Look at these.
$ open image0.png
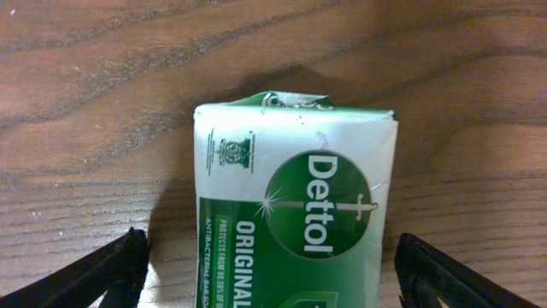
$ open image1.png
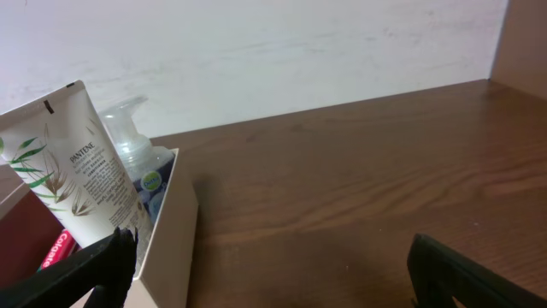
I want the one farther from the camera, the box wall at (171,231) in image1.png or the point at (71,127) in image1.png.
Of the box wall at (171,231) in image1.png and the point at (71,127) in image1.png, the one farther from the camera is the box wall at (171,231) in image1.png.
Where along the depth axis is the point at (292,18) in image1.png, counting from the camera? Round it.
The point at (292,18) in image1.png sits 51 cm from the camera.
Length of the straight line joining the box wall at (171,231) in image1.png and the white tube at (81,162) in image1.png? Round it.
Taking depth into account, the box wall at (171,231) in image1.png and the white tube at (81,162) in image1.png are 11 cm apart.
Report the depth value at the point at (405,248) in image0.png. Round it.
The point at (405,248) in image0.png is at a depth of 9 cm.
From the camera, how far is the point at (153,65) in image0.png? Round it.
The scene depth at the point at (153,65) in image0.png is 10 cm.
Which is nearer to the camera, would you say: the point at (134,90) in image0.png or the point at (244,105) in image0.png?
Of the point at (134,90) in image0.png and the point at (244,105) in image0.png, the one in front from the camera's view is the point at (244,105) in image0.png.
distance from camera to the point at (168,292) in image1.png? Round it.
The range from the camera to the point at (168,292) in image1.png is 23 cm.
